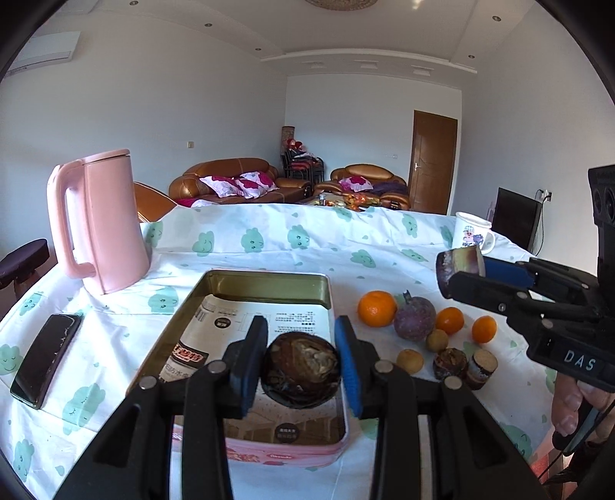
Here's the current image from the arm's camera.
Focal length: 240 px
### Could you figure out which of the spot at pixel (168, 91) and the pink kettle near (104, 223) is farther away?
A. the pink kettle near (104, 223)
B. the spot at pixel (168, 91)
B

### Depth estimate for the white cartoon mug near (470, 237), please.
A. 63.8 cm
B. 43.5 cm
B

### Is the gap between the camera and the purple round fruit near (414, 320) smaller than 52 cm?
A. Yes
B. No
A

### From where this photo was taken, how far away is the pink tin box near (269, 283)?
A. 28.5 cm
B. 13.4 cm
A

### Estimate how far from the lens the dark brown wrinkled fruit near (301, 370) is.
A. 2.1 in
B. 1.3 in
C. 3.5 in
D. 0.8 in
C

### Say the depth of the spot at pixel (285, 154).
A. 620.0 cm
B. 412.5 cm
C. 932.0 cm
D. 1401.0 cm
B

